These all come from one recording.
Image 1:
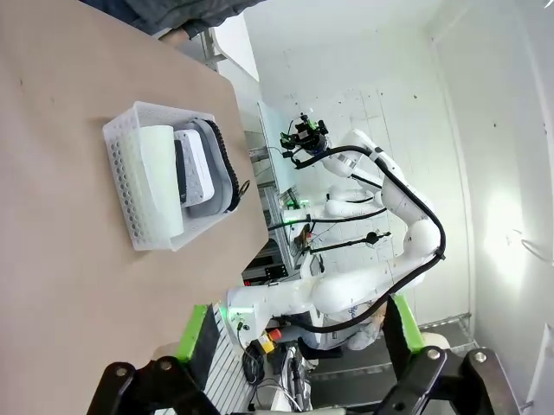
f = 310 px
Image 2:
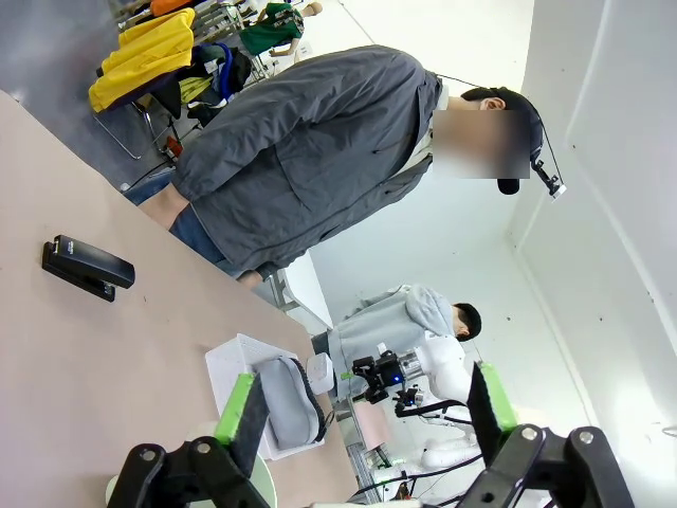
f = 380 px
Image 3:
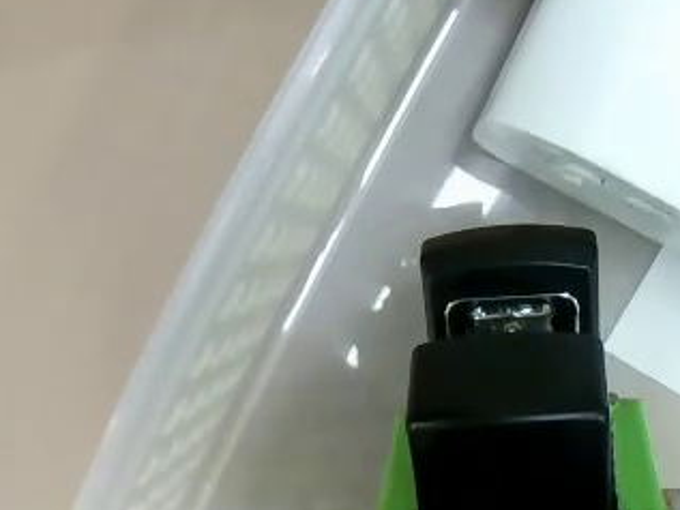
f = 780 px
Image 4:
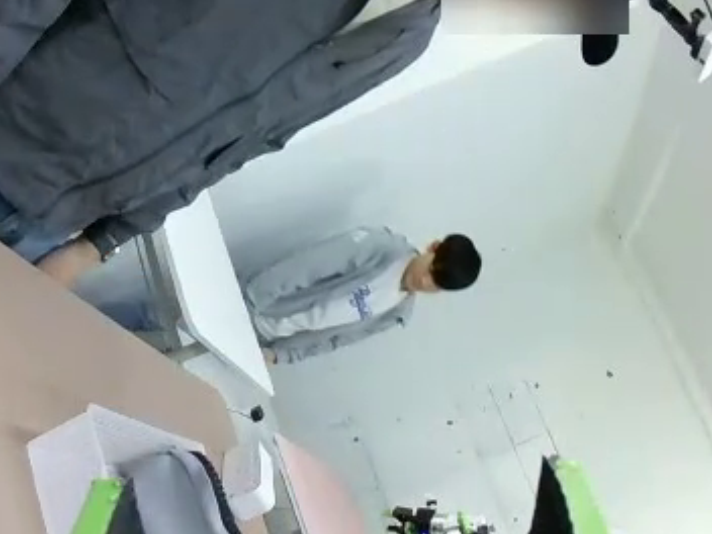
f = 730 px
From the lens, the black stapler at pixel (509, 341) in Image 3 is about 0.1 m away.
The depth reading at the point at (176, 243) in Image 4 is 1.5 m.
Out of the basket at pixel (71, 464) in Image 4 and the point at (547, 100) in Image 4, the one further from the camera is the point at (547, 100) in Image 4.
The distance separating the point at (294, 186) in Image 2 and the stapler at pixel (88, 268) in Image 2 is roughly 0.5 m.
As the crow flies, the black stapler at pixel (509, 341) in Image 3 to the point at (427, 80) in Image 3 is 0.1 m.
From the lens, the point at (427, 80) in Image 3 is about 0.2 m away.
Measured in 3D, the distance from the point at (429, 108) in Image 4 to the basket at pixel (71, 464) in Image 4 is 2.4 m.
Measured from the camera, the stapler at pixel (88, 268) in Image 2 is 0.4 m away.
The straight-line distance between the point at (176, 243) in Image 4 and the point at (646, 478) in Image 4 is 2.6 m.
